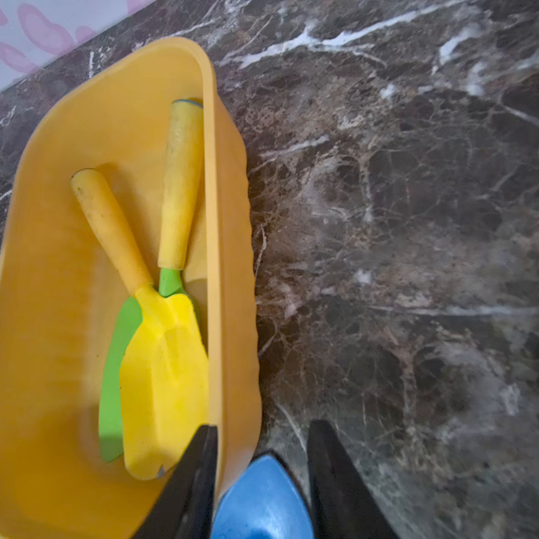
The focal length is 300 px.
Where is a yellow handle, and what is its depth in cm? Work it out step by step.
Pixel: (90, 187)
Edge pixels: (81, 171), (142, 285)
Size in the image = √((142 - 81)² + (285 - 171)²) = 129 px
Physical size ≈ 9.3 cm
Depth = focal length · physical size / size in the image = 300 · 9.3 / 129 = 21.6 cm
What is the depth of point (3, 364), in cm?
18.4
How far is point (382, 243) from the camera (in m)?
0.163
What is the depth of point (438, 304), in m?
0.146
